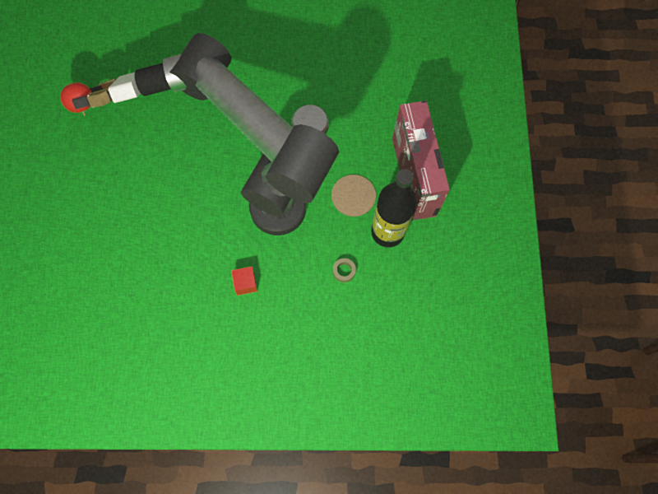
The coaster @ (x=354, y=195) has a depth from the camera of 1.50m.
The bottle @ (x=394, y=211) sits 1.28m from the camera.
The 3D distance between the coaster @ (x=354, y=195) and the bottle @ (x=394, y=211) comes to 0.24m.
The range from the camera to the cube @ (x=244, y=281) is 1.40m.
Comparing the spot at (x=124, y=197) and the spot at (x=440, y=482), the smaller distance from the camera belongs to the spot at (x=124, y=197).
Measured point to point, the cube @ (x=244, y=281) and the spot at (x=265, y=153) are 0.30m apart.
